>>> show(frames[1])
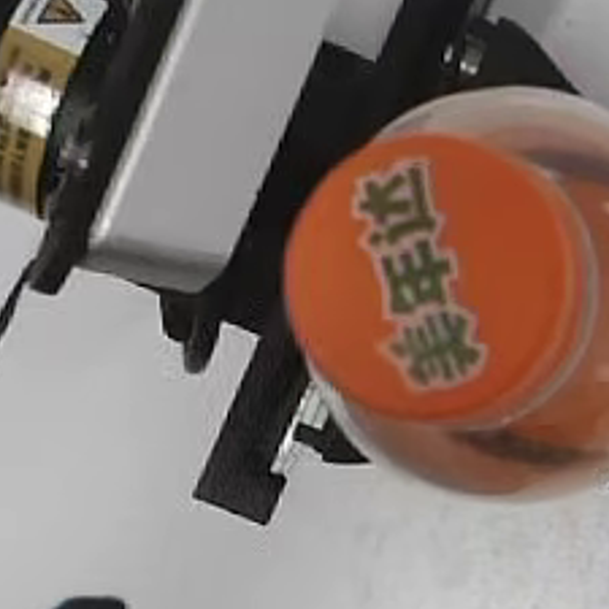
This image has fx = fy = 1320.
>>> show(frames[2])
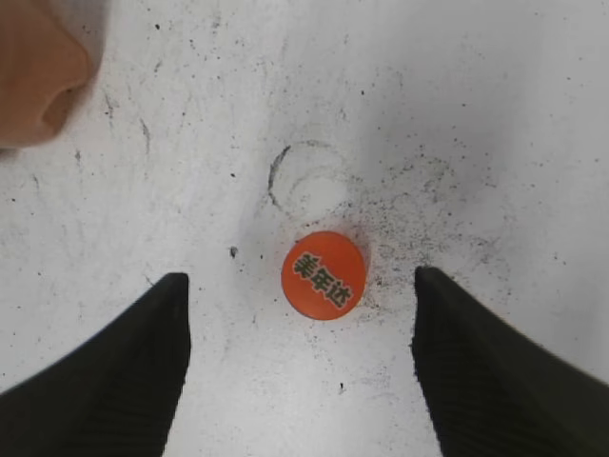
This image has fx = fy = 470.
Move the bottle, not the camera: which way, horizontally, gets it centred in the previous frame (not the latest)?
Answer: left
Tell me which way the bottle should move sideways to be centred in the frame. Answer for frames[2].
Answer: right
